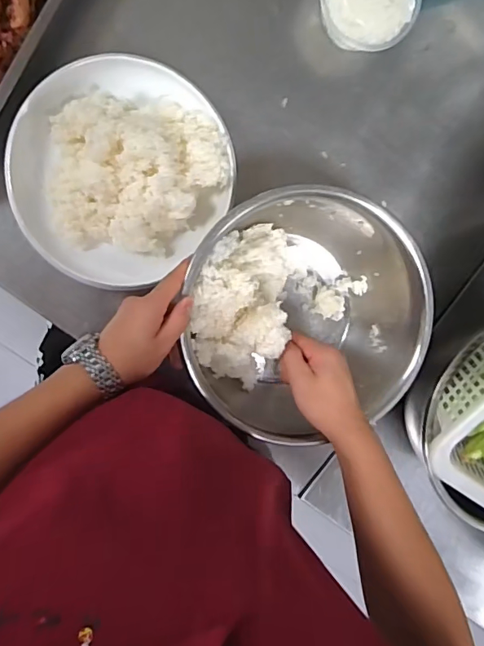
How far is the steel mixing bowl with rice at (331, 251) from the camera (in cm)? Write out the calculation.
Edge pixels: (306, 185), (306, 444)
Physical span ≈ 30.0 cm
Span in pixels = 444 − 185 = 259 px
Focal length ≈ 480 px
Depth = focal length × physical span ÷ span in pixels = 480 × 30.0 ÷ 259 = 55.6 cm
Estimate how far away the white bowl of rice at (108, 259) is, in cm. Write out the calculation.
Edge pixels: (119, 53), (119, 290)
Physical span ≈ 26.0 cm
Span in pixels = 290 − 53 = 237 px
Depth = focal length × physical span ÷ span in pixels = 480 × 26.0 ÷ 237 = 52.7 cm
